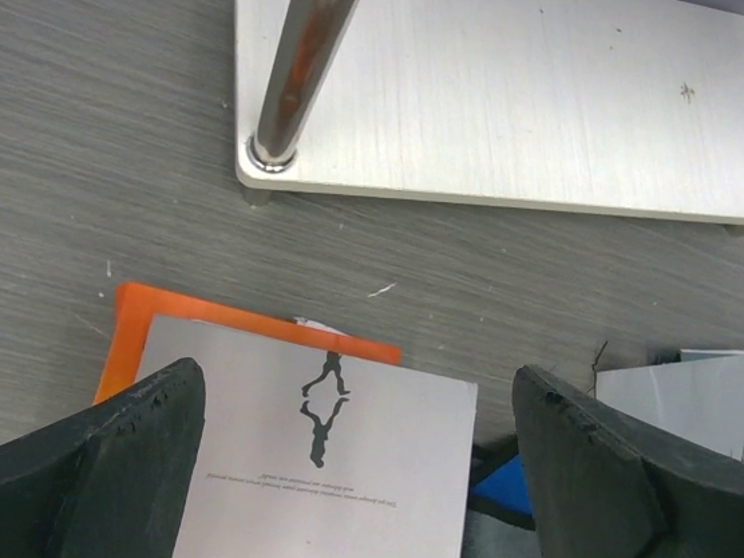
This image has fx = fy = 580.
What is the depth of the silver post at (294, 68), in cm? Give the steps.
Physical size: about 2.3 cm
Endpoints: (275, 61), (322, 80)
Size in the image = sqrt((322 - 275)^2 + (80 - 61)^2) = 51 px
Distance = focal length * physical size / size in the image = 580 * 2.3 / 51 = 26.2 cm
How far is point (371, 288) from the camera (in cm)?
42.6
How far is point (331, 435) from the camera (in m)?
0.29
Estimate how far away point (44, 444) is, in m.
0.09
